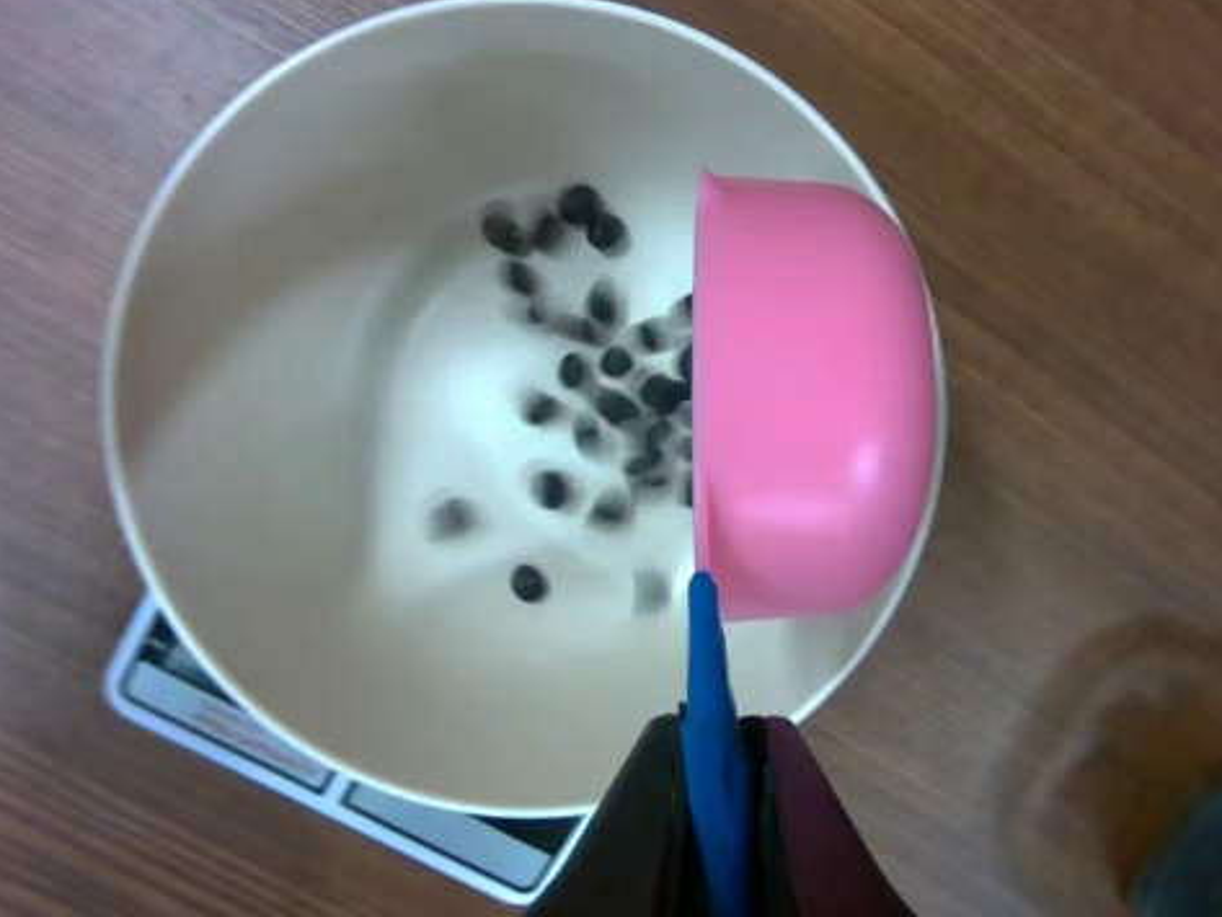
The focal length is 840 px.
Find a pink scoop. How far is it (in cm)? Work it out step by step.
Position in the image: (812, 298)
Edges: (696, 396), (936, 396)
Size in pixels = 936 - 696 = 240 px
Actual size ≈ 3.2 cm
Distance = focal length * actual size / size in pixels = 840 * 3.2 / 240 = 11.2 cm
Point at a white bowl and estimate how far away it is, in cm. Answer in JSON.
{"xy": [324, 362], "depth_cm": 21.3}
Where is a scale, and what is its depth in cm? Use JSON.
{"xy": [502, 853], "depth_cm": 26.5}
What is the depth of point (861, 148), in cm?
27.6
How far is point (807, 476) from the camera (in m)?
0.108
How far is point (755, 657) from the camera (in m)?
0.203
